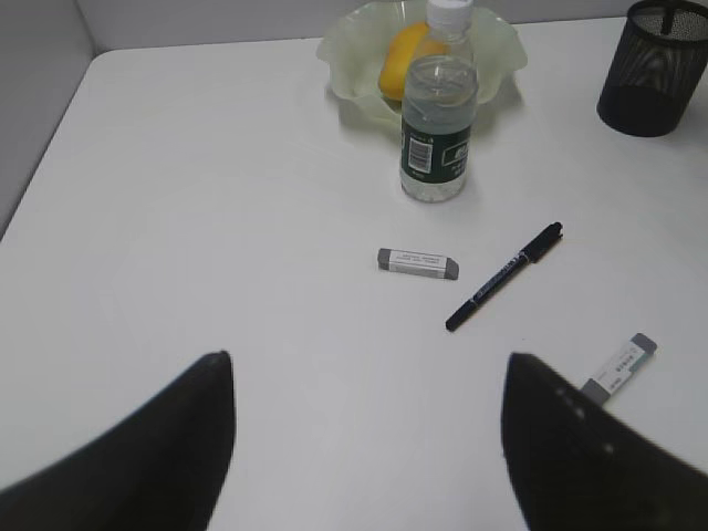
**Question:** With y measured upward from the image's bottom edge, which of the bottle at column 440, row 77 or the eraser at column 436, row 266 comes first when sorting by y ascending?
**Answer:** the eraser

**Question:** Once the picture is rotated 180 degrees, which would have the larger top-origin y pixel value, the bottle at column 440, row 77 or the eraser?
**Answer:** the bottle

